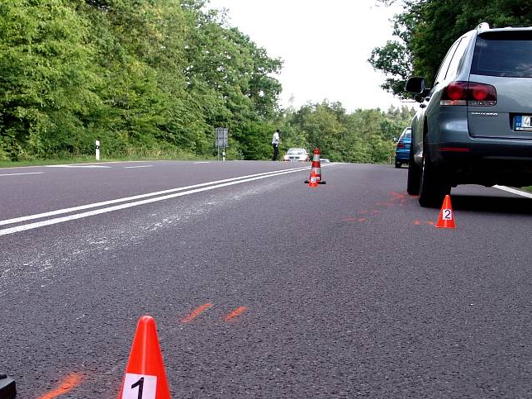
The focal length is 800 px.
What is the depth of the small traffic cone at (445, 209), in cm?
808.6
